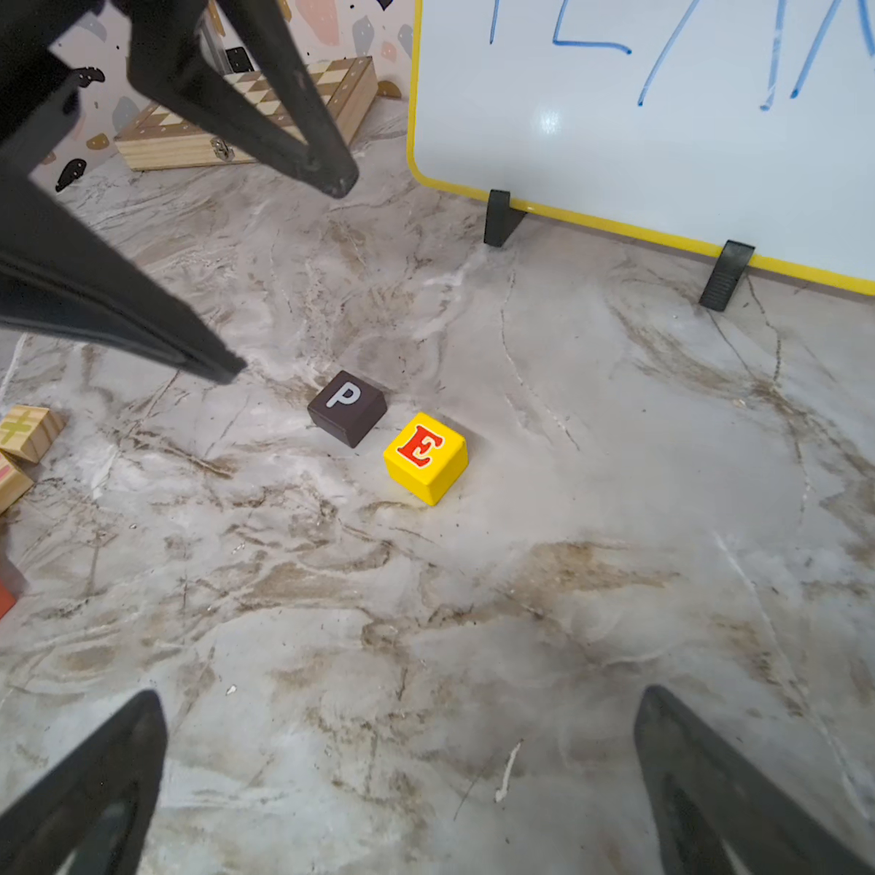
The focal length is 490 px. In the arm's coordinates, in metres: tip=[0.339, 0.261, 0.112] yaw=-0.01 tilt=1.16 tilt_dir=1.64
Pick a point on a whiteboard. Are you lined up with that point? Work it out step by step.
Whiteboard: at (822, 132)
Spot straight below the gripper: (454, 779)
Gap right in the image ≈ 0.186 m
Gap up in the image ≈ 0.214 m
Image right, in the arm's axes = (cos(yaw), sin(yaw)) = (cos(-0.01), sin(-0.01)) = (1.000, -0.010)
Image up, in the arm's axes = (-sin(yaw), cos(yaw)) = (0.010, 1.000)
Move = gap right · image right + gap up · image up = 0.186 · (1.000, -0.010) + 0.214 · (0.010, 1.000) = (0.188, 0.212) m
Goal = tip + move = (0.339, 0.261) + (0.188, 0.212) = (0.527, 0.473) m
Length of the move = √(0.188² + 0.212²) = 0.283 m
Lined up (within 0.02 m)? 0.283 ≥ 0.02, so no
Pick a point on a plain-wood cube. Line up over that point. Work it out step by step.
Plain-wood cube: at (30, 426)
Spot straight below the gripper: (454, 779)
Gap right in the image ≈ -0.239 m
Gap up in the image ≈ 0.165 m
Image right, in the arm's axes = (cos(yaw), sin(yaw)) = (cos(-0.01), sin(-0.01)) = (1.000, -0.010)
Image up, in the arm's axes = (-sin(yaw), cos(yaw)) = (0.010, 1.000)
Move = gap right · image right + gap up · image up = -0.239 · (1.000, -0.010) + 0.165 · (0.010, 1.000) = (-0.237, 0.167) m
Goal = tip + move = (0.339, 0.261) + (-0.237, 0.167) = (0.102, 0.428) m
Length of the move = √((-0.237)² + 0.167²) = 0.290 m
Lined up to begin with (within 0.02 m)? 0.290 ≥ 0.02, so no
